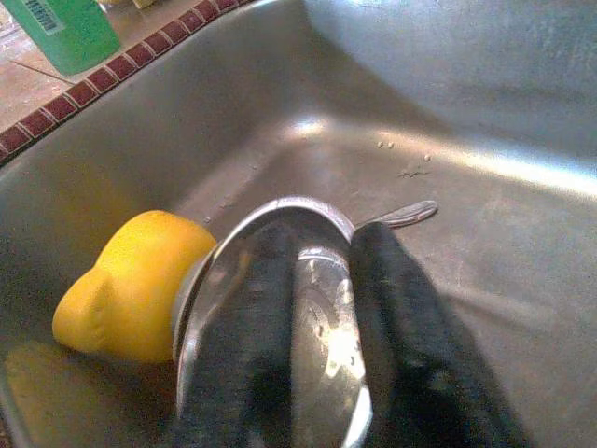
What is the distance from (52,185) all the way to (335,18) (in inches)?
9.83

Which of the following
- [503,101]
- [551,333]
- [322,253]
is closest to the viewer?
[322,253]

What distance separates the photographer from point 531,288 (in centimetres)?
23.2

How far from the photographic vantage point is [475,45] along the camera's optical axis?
23.7cm

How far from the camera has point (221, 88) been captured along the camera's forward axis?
0.351m

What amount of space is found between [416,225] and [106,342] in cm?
22.6

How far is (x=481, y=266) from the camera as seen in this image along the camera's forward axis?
9.96 inches

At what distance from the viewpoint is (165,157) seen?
0.337m

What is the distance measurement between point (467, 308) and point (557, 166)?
0.381 feet

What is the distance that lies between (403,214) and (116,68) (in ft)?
0.834

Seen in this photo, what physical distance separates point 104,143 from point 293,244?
0.268 metres

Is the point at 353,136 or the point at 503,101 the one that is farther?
the point at 353,136

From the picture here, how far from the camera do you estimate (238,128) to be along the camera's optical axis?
377 millimetres

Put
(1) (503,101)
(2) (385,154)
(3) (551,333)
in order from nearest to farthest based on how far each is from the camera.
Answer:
(3) (551,333)
(1) (503,101)
(2) (385,154)

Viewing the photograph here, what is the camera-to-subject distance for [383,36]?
10.96 inches

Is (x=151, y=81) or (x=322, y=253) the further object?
(x=151, y=81)

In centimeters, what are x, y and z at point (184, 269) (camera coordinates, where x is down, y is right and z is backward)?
(3.2, -7.0, -23.3)

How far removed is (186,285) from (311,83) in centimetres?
23.5

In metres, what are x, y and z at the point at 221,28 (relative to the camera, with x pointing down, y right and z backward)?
(-0.164, -0.065, -0.326)

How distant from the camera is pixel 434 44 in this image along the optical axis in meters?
0.256

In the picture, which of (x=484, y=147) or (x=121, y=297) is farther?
(x=484, y=147)

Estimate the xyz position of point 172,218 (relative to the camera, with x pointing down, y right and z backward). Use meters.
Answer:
(0.001, -0.085, -0.255)

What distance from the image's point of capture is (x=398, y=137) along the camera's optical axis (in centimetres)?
33.2
